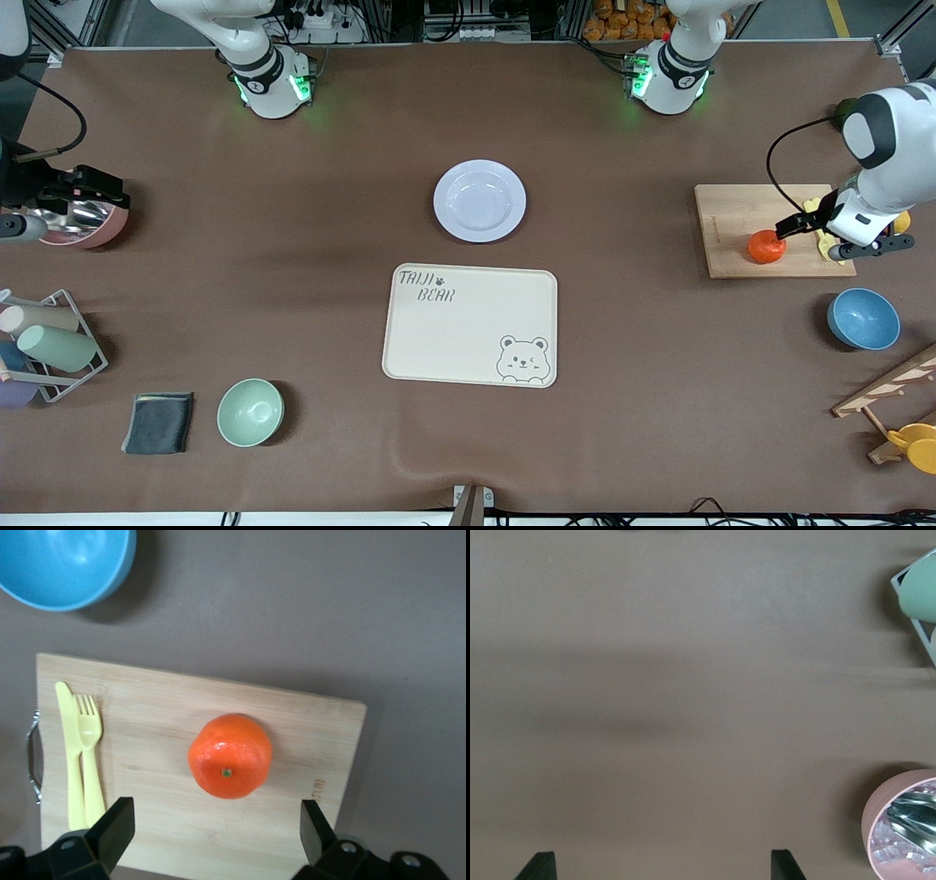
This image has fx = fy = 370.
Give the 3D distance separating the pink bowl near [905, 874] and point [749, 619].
roughly 462 millimetres
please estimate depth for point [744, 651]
Close to 544 millimetres.
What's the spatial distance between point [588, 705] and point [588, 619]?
Roughly 130 millimetres.
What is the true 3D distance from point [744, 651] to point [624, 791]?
It comes to 297 millimetres.
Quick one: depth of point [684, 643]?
The depth is 541 millimetres.
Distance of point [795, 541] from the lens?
510 millimetres.
